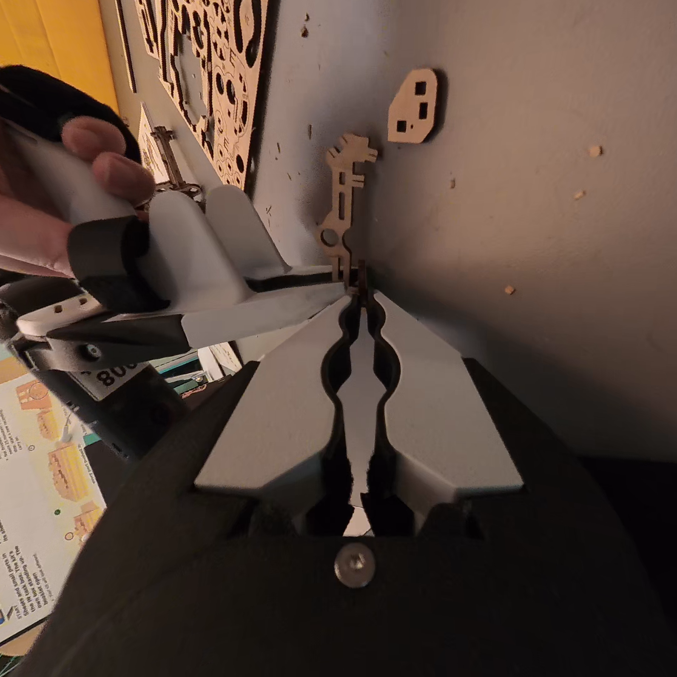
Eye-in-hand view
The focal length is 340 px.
Q1. Along the viewing direction, how far away is pixel column 508, row 230? Measure in inches. No need to be exact. Leave out the unit.
A1. 4

Q2. Of pixel column 18, row 602 and pixel column 292, row 26, which has the smaller depth?
A2. pixel column 292, row 26

Q3. Say whether the long slotted strip seen at column 343, row 205 is located less than 4in from the camera that shot this.
A3. No

Q4. What's nearer the camera in this picture, pixel column 67, row 30 or pixel column 549, row 478?
A4. pixel column 549, row 478

Q5. Quick one: depth of pixel column 357, row 192? Measure in inches. No need to be exact. Leave out the unit.
A5. 5

Q6. Please give distance of pixel column 549, row 478 from pixel column 341, row 8. Measure in inches. No need to be exact. Leave out the unit.
A6. 6

